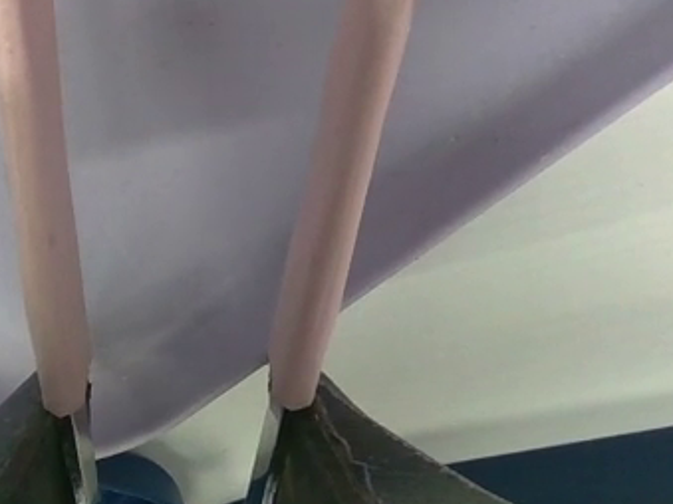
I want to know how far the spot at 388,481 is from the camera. Depth: 89 mm.
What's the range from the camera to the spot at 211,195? 137 mm from the camera.
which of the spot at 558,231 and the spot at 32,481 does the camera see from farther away The spot at 558,231 lies farther out.
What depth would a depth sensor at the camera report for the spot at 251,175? Close to 137 mm.
